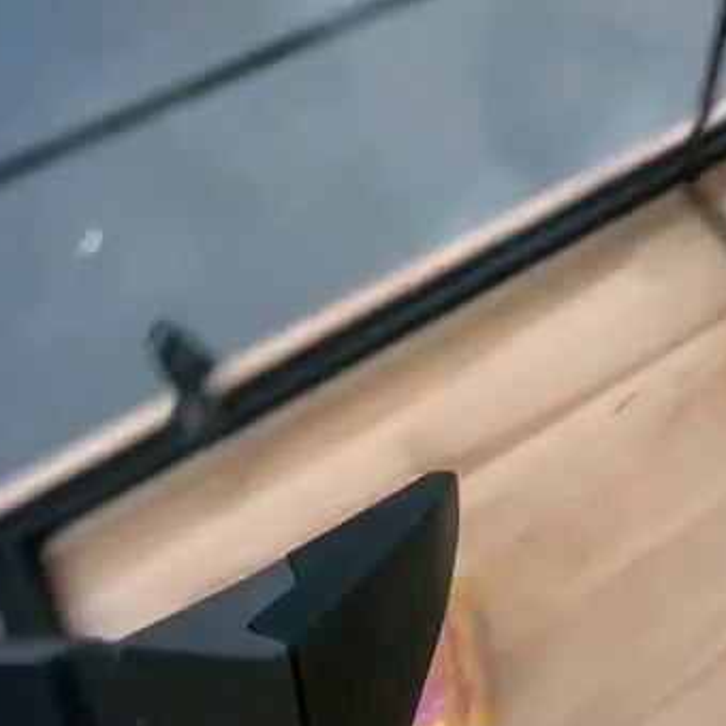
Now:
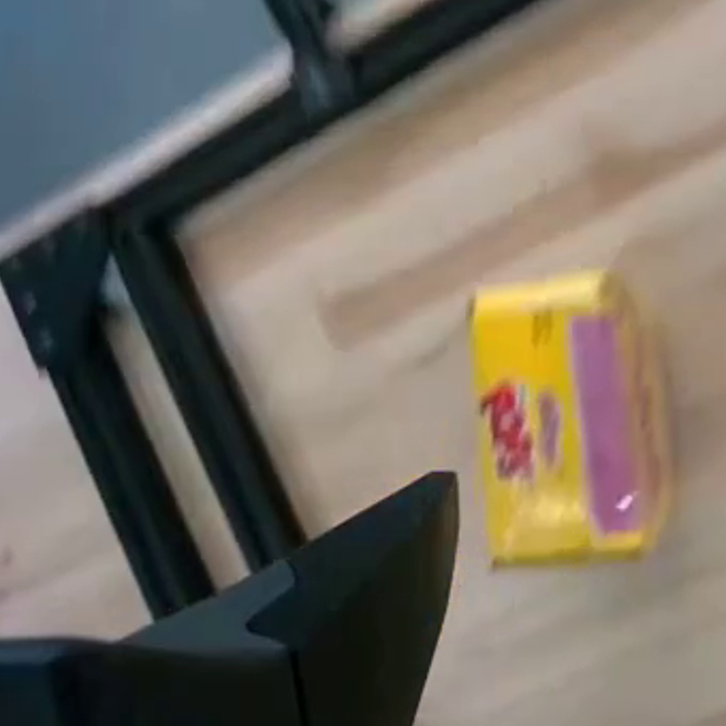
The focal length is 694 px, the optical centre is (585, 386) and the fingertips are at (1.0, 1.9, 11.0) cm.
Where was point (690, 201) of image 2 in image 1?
[489, 488]
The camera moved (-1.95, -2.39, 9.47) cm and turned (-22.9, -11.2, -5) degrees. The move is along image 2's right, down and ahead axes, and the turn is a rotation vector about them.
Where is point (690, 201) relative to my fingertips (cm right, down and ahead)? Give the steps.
In image 1: (489, 488)
Lens distortion: small
With the camera's turn undone = (489, 488) rotated by (22.9, 11.2, 5) degrees = (630, 203)
Parallax in x = 630 - 690 = -60 px
Pixels from centre = 630 - 585 = 45 px
Depth = (focal length * move right - pixels from centre * move ahead) / parallax = (694 * (-1.95) - 45 * 9.47) / (-60) = (-1353.3 - 426.15) / (-60) = -1779.45 / (-60) = 29.7 cm
Right of the camera = (x - centre x) * depth / focal length = (690 - 585) * 29.7 / 694 = 4.5 cm
Down from the camera = (y - centre y) * depth / focal length = (201 - 386) * 29.7 / 694 = -7.9 cm
Offset = (right, down, depth) - fingertips = (4.5, -7.9, 29.7) - (1.0, 1.9, 11.0) = (3.5, -9.8, 18.7) cm
Is that point where the fingertips would close? no
